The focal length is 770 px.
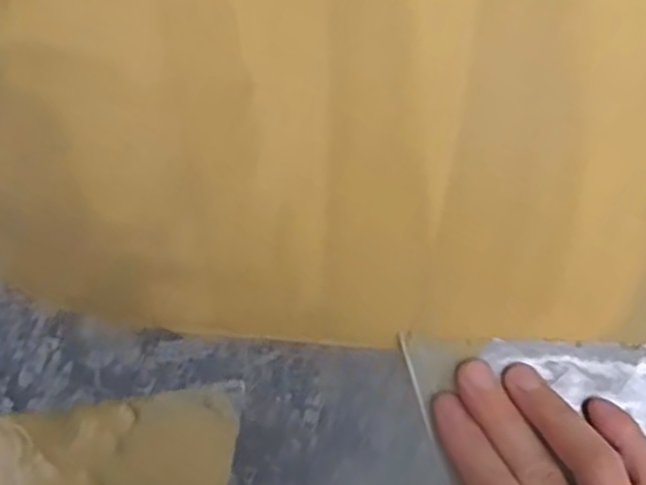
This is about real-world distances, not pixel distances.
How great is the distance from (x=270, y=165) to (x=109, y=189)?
6.5cm

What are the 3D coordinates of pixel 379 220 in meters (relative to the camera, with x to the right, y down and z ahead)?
(0.021, -0.008, 0.287)

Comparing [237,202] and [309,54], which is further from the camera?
[237,202]

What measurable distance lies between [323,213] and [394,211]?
0.026 meters

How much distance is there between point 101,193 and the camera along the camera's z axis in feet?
0.964

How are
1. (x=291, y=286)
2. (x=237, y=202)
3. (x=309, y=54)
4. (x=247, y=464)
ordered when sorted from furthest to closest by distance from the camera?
(x=247, y=464), (x=291, y=286), (x=237, y=202), (x=309, y=54)

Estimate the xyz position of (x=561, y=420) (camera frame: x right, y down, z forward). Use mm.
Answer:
(97, 73, 316)

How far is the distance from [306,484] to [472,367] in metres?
0.684

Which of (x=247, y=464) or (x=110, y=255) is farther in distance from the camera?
(x=247, y=464)

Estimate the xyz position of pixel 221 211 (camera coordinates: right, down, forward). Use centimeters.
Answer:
(-3.8, -1.1, 28.9)

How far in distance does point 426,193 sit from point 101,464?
5.54 inches

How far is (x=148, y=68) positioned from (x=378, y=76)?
7.4 centimetres

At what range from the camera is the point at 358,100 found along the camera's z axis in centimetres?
25.7

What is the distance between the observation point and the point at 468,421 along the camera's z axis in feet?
1.053

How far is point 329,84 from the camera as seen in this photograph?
0.254m

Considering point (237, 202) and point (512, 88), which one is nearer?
point (512, 88)

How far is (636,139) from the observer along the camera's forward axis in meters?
0.257

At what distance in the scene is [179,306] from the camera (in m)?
0.333

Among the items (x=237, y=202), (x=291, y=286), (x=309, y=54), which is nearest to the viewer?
(x=309, y=54)

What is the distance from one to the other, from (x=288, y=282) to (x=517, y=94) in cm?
11.8

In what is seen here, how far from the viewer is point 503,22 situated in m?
0.239

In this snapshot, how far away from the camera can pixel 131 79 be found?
0.254m

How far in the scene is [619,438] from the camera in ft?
1.060
